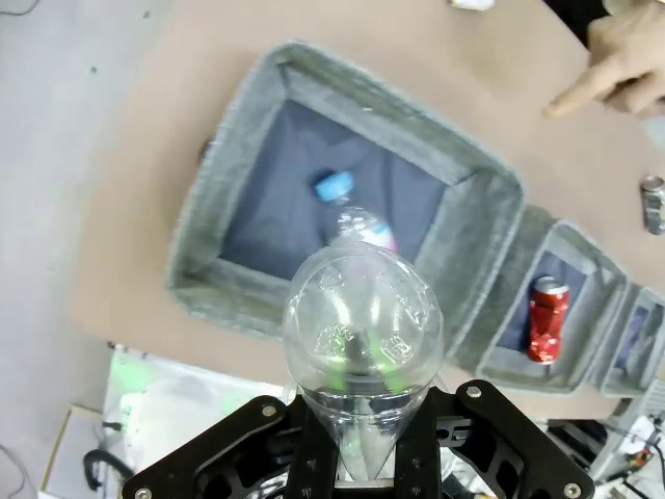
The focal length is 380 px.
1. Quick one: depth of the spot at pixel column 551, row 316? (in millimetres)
It's about 468 mm away.
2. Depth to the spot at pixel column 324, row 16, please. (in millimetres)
The depth is 319 mm.
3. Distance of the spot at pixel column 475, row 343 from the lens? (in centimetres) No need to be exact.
Roughly 41 cm from the viewpoint.
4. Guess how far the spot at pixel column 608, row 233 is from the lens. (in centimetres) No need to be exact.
The depth is 54 cm.
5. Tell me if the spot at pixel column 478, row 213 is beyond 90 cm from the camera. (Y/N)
N
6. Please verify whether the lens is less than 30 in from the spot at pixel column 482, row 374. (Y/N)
Y
